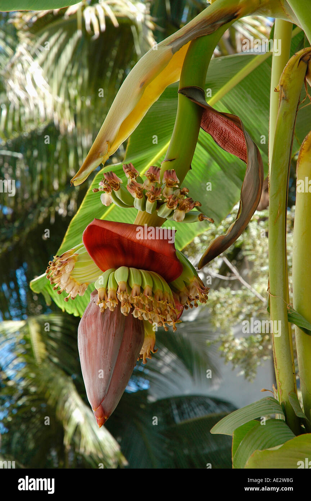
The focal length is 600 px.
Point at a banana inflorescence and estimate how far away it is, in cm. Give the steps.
Position in the image: (151, 194)
Opposite edges: (101, 181), (213, 220)
Apparent size = √((213 − 101)² + (220 − 181)²) = 119 px
True size ≈ 19.2 cm
Depth = focal length × true size / apparent size = 600 × 19.2 / 119 = 96.8 cm
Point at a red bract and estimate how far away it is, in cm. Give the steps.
Position in the image: (107, 355)
Opposite edges: (96, 291), (100, 426)
Apparent size = √((100 − 96)² + (426 − 291)²) = 135 px
True size ≈ 21.8 cm
Depth = focal length × true size / apparent size = 600 × 21.8 / 135 = 96.9 cm
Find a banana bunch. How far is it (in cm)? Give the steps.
Position in the image: (150, 292)
Opposite edges: (97, 291), (207, 293)
Apparent size = √((207 − 97)² + (293 − 291)²) = 110 px
True size ≈ 18.2 cm
Depth = focal length × true size / apparent size = 600 × 18.2 / 110 = 99.3 cm
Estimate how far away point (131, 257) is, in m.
1.00
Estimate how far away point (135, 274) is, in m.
0.99
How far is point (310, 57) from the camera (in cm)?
116.7
